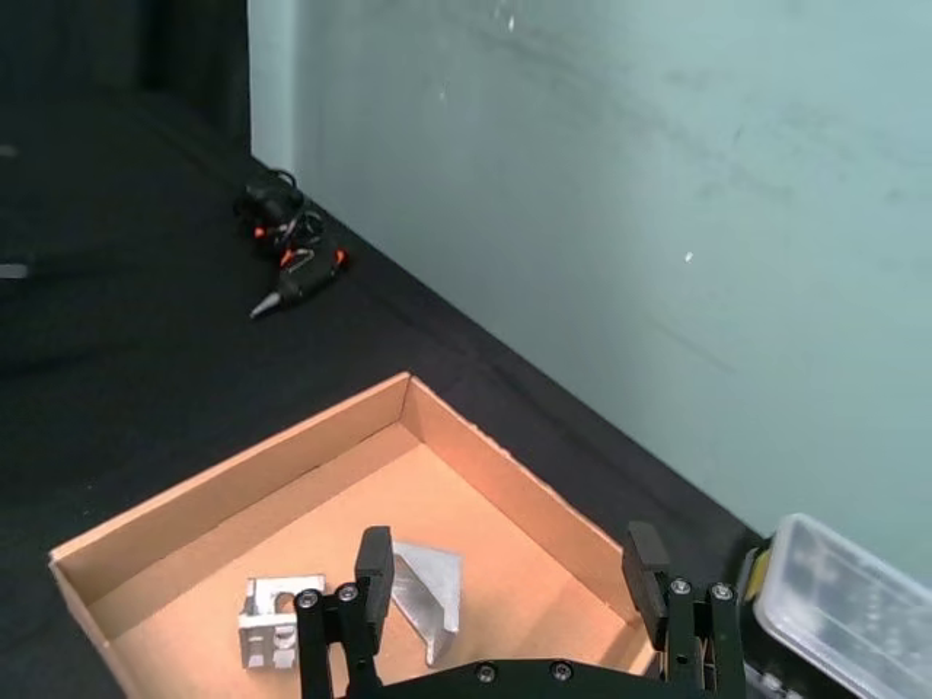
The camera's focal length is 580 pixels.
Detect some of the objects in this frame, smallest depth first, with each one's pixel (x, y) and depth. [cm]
- silver metal bracket: [268, 619]; 22.2 cm
- cardboard box: [158, 587]; 25.9 cm
- triangular metal bracket: [427, 584]; 26.8 cm
- clear plastic container: [865, 624]; 29.0 cm

